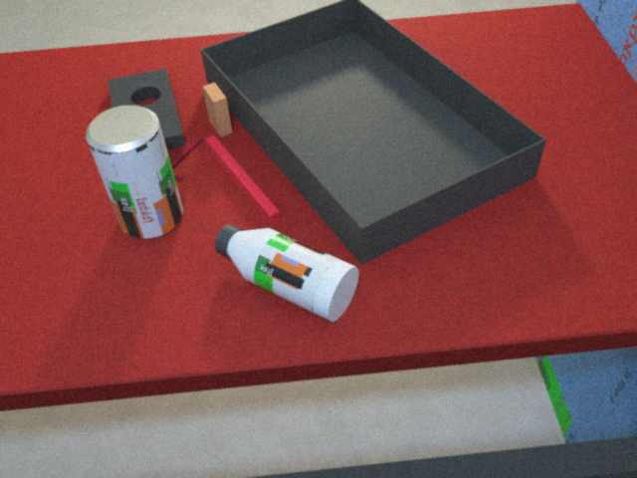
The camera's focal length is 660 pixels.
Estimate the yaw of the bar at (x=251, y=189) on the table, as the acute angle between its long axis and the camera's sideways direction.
57 deg
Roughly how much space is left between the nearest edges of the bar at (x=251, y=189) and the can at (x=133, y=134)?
64 millimetres
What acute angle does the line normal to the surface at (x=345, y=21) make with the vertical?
90 deg
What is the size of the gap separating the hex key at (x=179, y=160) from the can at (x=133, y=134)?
29 millimetres
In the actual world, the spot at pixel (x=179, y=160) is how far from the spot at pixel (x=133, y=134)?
158 millimetres
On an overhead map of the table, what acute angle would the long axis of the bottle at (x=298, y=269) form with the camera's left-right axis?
32 deg
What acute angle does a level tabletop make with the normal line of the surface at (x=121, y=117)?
90 deg
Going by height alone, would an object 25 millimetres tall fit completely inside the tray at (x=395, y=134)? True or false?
true
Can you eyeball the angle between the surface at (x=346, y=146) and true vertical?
90 deg
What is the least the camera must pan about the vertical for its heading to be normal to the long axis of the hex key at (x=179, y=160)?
59 deg
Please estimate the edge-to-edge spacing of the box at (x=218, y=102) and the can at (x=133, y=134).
108 millimetres
